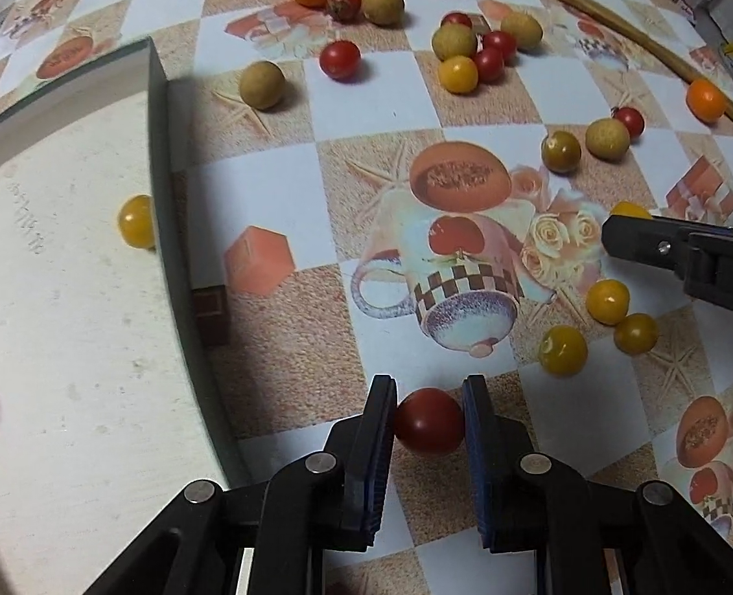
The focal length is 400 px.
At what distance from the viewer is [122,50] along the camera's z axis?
0.15 meters

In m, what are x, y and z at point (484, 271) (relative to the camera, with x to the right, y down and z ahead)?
(0.053, -0.012, 0.175)

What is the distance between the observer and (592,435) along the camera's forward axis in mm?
159

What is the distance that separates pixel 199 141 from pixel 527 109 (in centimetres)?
18.4

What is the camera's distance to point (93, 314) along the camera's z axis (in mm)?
151

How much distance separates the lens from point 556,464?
72 mm

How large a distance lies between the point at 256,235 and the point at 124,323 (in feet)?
0.24

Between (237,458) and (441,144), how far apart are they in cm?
17.3

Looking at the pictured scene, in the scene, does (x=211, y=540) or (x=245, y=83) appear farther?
(x=245, y=83)

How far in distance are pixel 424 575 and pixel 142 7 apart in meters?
0.39

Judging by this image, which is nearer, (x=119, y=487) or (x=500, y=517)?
(x=500, y=517)

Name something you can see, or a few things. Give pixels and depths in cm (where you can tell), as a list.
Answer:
- patterned tablecloth (310, 127): 18.6 cm
- red cherry tomato (430, 420): 11.3 cm
- white tray (50, 296)
- yellow tomato (136, 219): 14.6 cm

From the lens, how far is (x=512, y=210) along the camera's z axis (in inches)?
7.28

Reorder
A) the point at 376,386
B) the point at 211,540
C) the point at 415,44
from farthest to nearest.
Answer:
1. the point at 415,44
2. the point at 376,386
3. the point at 211,540

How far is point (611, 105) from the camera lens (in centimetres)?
21.4

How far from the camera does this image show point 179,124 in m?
0.18

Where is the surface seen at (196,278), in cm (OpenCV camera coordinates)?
(-7.5, -0.8, 16.4)

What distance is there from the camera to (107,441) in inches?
5.46
